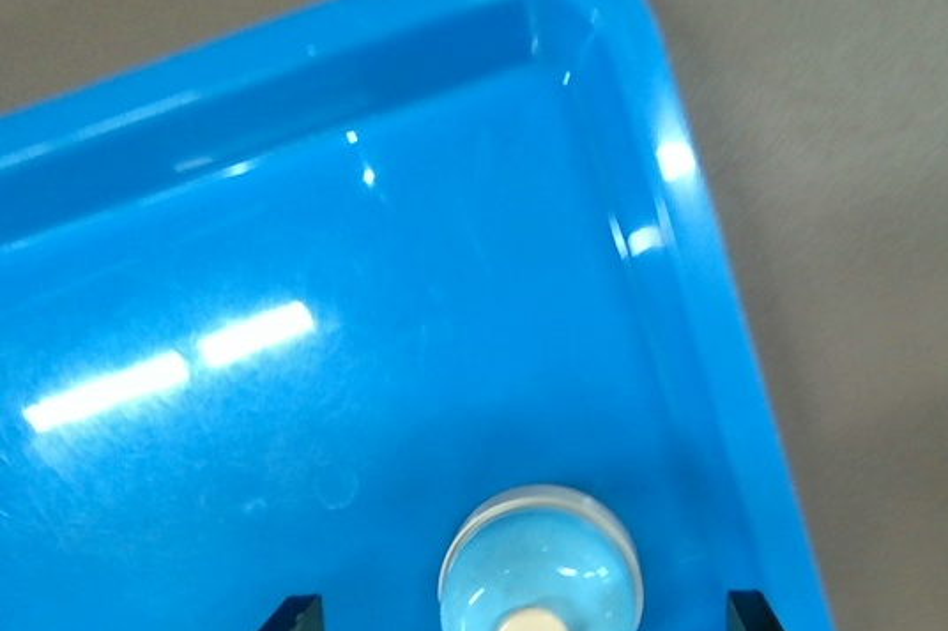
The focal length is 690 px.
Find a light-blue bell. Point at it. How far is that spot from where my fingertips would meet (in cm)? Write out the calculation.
Where the fingertips would meet: pixel (525, 605), depth ≈ 16.4 cm
Light-blue bell: pixel (540, 598), depth ≈ 18.6 cm
Ahead = object depth − fingertip depth = 18.6 − 16.4 = 2.2 cm
Right of the fingertips ≈ 0.3 cm
Down from the fingertips ≈ 0.6 cm
Straight-line distance = √(ahead² + right² + down²) = √(2.2² + 0.3² + 0.6²) = 2.3 cm
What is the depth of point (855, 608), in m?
0.22
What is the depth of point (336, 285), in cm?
22.0
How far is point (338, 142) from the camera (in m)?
0.21
